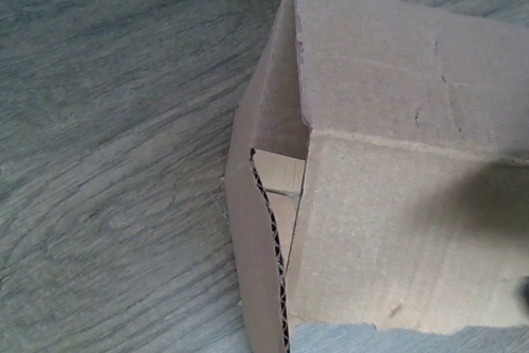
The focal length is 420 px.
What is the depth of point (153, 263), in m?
0.29
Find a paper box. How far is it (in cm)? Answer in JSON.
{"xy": [417, 160], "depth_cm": 9.7}
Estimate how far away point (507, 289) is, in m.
0.12
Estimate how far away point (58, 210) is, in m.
0.27
